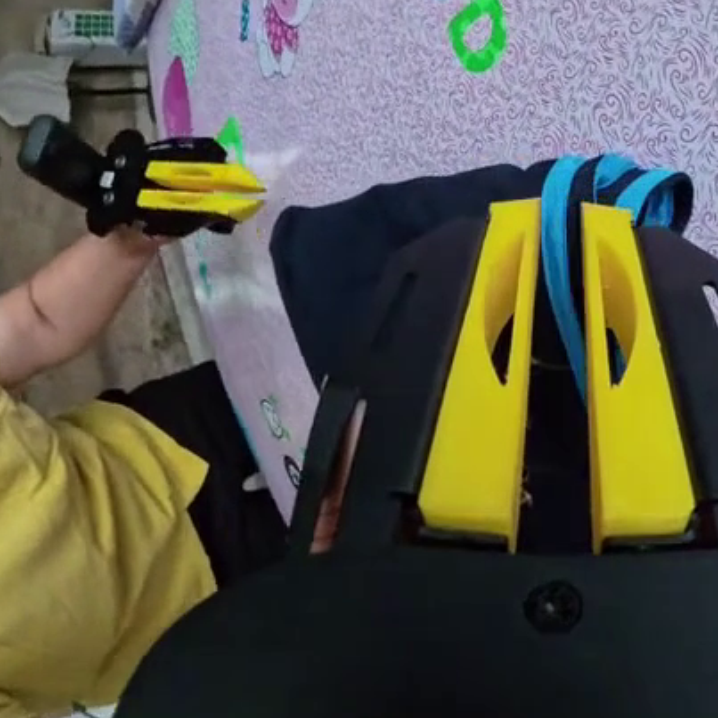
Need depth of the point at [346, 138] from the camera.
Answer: 50.1 cm
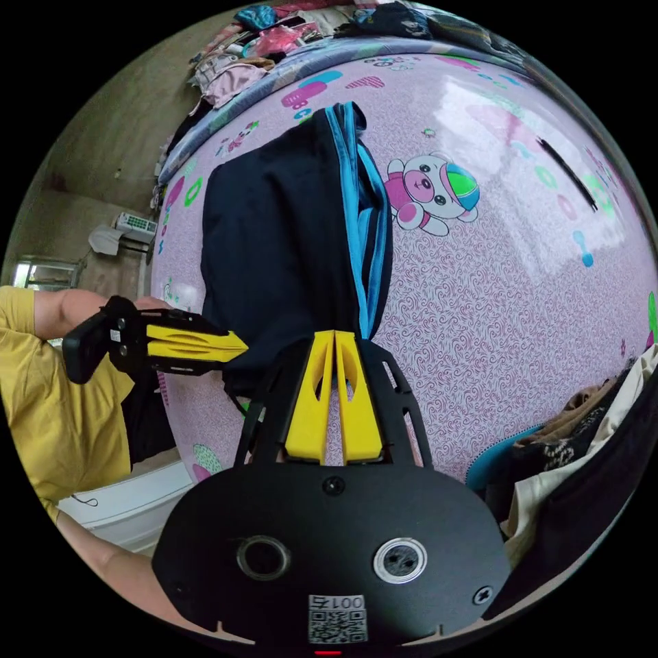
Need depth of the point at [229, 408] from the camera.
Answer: 40.3 cm
